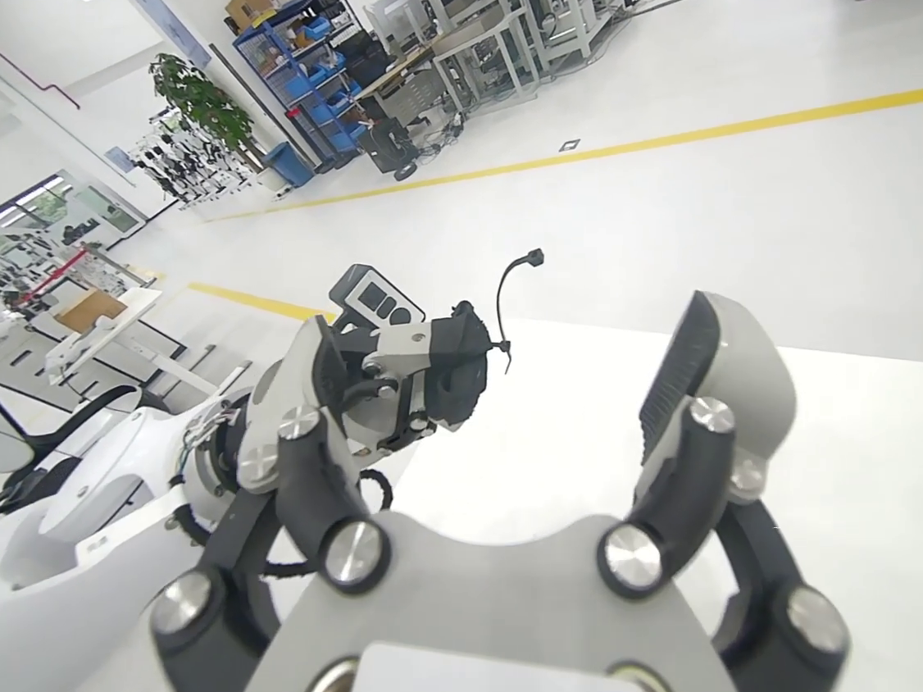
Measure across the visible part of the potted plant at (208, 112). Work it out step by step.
Actual size ≈ 52.8 cm
Edges: (198, 126), (225, 92)
Size in the image = √((225 − 198)² + (126 − 92)²) = 43 px
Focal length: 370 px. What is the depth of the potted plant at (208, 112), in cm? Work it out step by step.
Depth = focal length × actual size / size in the image = 370 × 52.8 / 43 = 454.3 cm
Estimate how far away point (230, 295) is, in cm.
339.9
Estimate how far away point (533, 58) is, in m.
3.546
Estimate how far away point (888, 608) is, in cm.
24.7
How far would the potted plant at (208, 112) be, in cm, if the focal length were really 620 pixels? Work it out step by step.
Depth = focal length × actual size / size in the image = 620 × 52.8 / 43 = 761.3 cm
